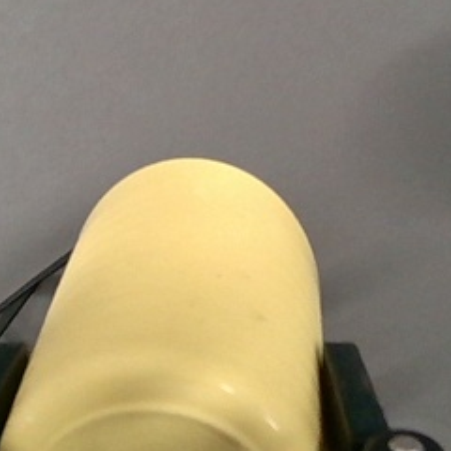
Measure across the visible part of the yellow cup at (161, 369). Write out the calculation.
Physical span: about 5.5 cm
Endpoints: (29, 369), (318, 369)
Span in pixels = 318 - 29 = 289 px
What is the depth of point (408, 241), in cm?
37.1
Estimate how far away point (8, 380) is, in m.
0.145
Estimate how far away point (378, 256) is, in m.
0.375
